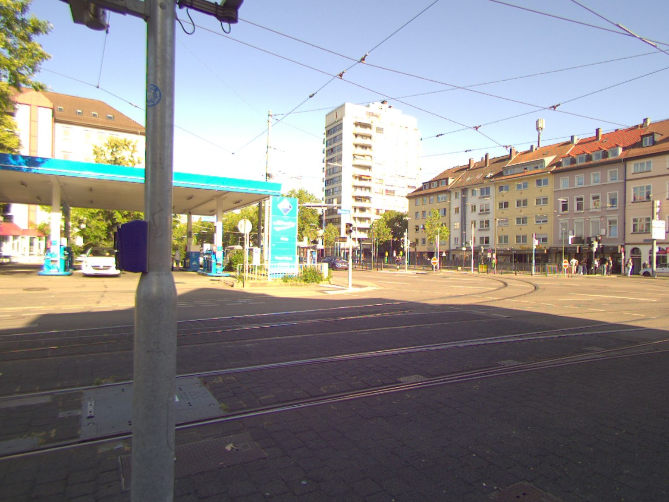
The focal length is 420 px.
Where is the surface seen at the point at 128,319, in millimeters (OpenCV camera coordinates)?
(-4072, 1296, 8447)

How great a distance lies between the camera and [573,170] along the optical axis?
5993 cm

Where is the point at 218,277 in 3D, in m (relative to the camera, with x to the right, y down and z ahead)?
(-5.91, 1.30, 21.84)

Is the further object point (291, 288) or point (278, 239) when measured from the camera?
point (278, 239)

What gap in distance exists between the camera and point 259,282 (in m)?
18.2

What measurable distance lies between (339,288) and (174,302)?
711 centimetres

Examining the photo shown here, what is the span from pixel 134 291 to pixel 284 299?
5.77 metres

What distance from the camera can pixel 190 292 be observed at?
1509 cm

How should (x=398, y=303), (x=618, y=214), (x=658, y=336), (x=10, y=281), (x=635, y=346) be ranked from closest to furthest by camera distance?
(x=635, y=346) < (x=658, y=336) < (x=398, y=303) < (x=10, y=281) < (x=618, y=214)

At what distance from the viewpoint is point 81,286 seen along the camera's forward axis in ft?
52.9

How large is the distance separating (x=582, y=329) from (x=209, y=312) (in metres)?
7.78

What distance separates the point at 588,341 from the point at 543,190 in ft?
211

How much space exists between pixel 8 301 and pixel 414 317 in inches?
455

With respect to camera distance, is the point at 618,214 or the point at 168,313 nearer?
the point at 168,313

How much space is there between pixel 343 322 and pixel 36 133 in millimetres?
54890

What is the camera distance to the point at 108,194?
89.5 feet

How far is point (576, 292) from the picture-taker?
15.7 m

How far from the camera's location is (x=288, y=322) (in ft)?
26.6

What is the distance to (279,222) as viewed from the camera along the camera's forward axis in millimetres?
19854

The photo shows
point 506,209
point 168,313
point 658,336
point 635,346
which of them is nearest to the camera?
point 635,346

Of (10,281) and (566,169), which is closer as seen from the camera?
(10,281)

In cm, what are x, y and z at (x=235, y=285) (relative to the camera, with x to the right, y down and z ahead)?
(-396, 134, 1703)

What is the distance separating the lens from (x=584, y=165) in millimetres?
58733
